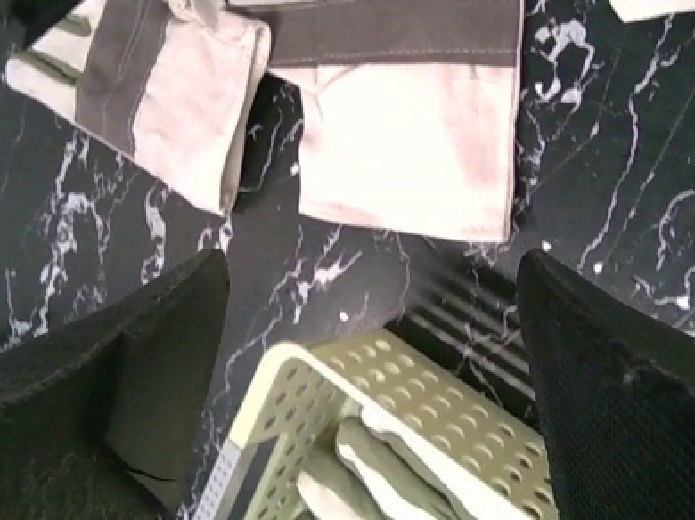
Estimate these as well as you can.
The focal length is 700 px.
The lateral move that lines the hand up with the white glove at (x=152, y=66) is 15 centimeters left.
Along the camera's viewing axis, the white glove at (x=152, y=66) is 46 centimeters out.
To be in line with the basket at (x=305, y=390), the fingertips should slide 4 centimeters left.
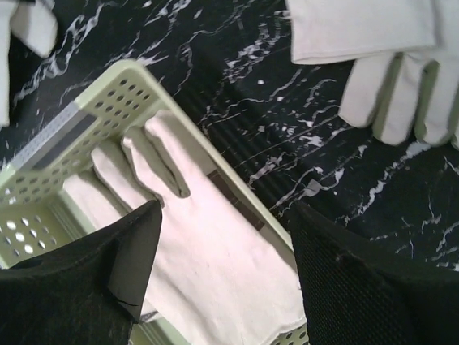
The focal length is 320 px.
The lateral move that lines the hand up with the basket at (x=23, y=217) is 21 centimeters left.
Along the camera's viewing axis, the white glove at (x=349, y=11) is 30 centimeters out.
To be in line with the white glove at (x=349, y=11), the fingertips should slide 12 centimeters right.
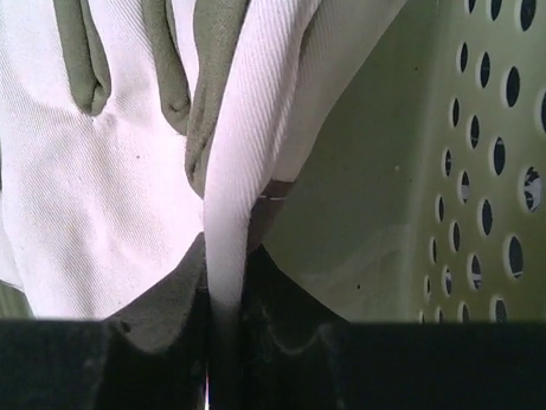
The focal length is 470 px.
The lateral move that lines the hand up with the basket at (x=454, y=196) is 6 centimeters right.
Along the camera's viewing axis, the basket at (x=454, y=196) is 13 centimeters out.
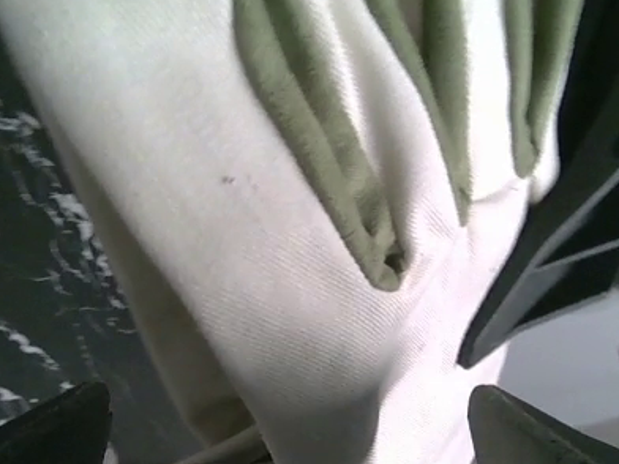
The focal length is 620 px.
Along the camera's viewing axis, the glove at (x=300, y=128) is 10 centimeters out.
